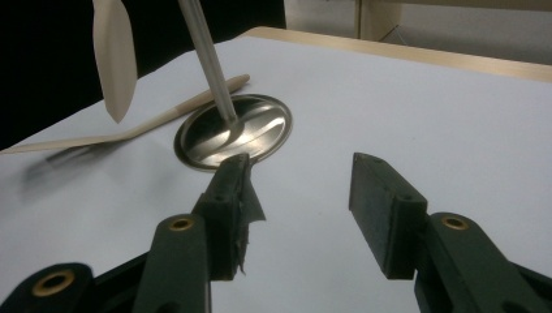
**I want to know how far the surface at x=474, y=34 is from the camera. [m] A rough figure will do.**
1.67 metres.

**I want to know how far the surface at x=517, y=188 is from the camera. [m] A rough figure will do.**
0.23 metres.

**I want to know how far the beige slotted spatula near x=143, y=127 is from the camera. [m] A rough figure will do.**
0.37 metres.

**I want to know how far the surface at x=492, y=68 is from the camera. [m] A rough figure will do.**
0.38 metres.

